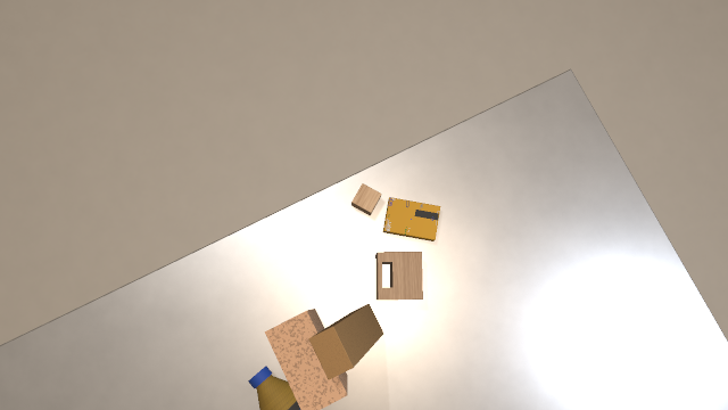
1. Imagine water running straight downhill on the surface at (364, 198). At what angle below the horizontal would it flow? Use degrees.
0°
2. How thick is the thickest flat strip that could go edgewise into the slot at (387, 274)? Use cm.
1.4 centimetres
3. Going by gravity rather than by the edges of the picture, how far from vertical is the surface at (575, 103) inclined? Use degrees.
90°
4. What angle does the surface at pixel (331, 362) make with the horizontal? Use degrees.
13°
